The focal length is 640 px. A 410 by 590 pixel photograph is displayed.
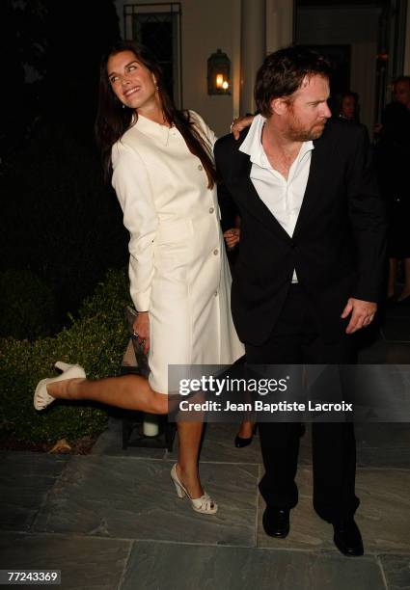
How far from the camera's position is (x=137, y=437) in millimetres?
4062

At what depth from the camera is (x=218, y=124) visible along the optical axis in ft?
38.1

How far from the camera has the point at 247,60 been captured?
10.3 m

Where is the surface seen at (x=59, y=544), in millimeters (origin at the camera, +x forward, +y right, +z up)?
(3021, -684, -1171)

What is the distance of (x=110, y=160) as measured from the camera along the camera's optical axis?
294 centimetres

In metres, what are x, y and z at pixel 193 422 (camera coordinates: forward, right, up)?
(3.12, -0.06, -0.62)

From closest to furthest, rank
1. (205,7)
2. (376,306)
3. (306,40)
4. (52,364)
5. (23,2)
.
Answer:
(376,306), (52,364), (23,2), (205,7), (306,40)

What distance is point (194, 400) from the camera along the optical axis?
121 inches

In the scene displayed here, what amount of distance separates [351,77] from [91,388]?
1324cm

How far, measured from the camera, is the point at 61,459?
3789mm

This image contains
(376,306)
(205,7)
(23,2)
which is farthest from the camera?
(205,7)

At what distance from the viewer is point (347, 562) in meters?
2.85

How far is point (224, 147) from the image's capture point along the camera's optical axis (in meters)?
2.83

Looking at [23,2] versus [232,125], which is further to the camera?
[23,2]

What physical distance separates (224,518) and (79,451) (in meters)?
1.15

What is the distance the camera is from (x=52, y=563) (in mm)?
2893

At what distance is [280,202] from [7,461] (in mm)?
2283

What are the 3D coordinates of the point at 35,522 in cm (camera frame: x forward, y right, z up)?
(319, -84, -113)

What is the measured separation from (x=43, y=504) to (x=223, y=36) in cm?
971

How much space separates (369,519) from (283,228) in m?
1.54

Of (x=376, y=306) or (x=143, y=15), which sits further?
(x=143, y=15)

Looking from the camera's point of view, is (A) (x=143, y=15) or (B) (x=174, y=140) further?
(A) (x=143, y=15)

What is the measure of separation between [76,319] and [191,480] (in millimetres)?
2027
